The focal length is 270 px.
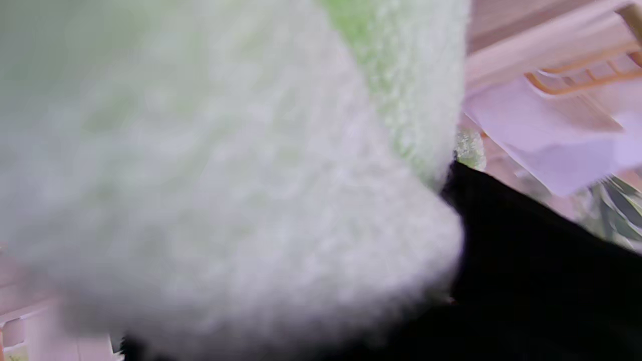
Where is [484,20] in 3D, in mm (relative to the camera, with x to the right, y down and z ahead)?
(157, -146, 244)

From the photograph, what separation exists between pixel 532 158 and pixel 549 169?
31 millimetres

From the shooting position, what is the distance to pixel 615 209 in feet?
1.490

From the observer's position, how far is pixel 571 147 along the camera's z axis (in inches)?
19.08

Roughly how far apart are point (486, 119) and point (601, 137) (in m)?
0.207

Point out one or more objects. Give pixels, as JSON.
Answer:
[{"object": "towel", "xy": [225, 165]}]

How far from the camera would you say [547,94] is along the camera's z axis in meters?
0.501

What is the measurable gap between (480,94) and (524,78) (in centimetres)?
8.9

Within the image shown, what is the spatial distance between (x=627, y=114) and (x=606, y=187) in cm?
14.3

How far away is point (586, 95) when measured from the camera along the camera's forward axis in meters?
0.499

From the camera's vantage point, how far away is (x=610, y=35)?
321 mm

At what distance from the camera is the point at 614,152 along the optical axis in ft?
1.580

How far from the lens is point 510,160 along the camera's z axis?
0.479m

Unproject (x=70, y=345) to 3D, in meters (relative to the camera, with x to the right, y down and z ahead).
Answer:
(-0.367, 0.251, 0.412)

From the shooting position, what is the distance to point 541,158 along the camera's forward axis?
1.573 feet
